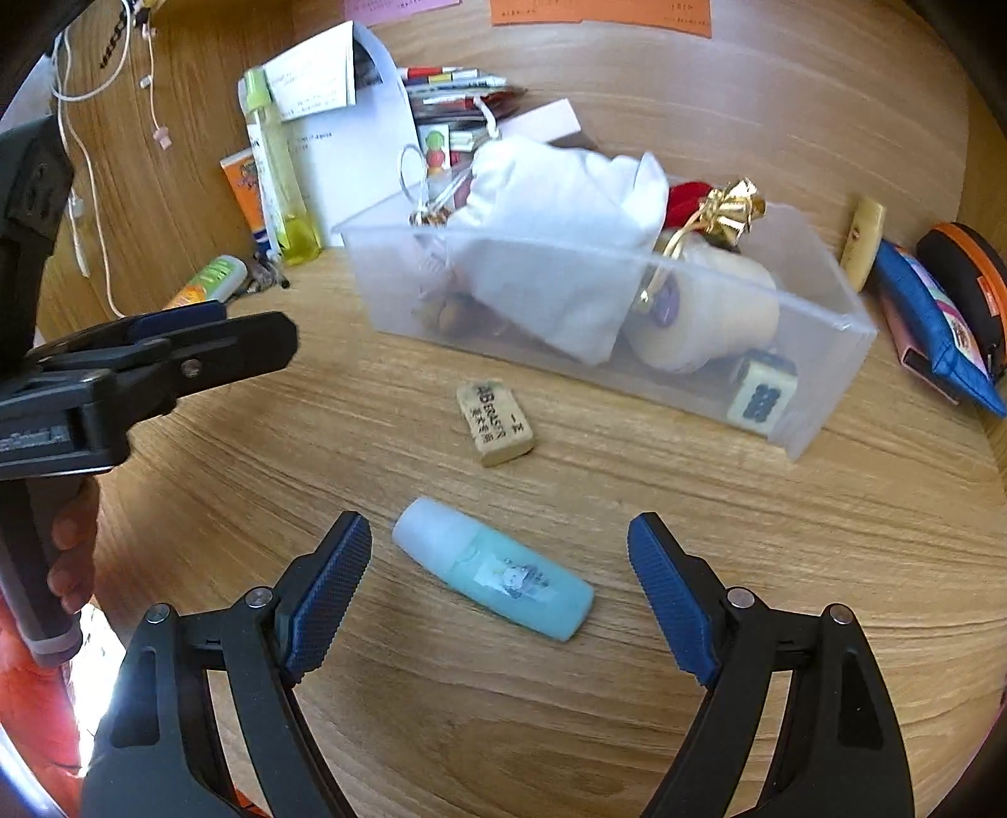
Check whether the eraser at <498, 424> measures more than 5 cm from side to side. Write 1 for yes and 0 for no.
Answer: 0
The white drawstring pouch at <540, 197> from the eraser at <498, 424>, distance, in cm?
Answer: 9.7 cm
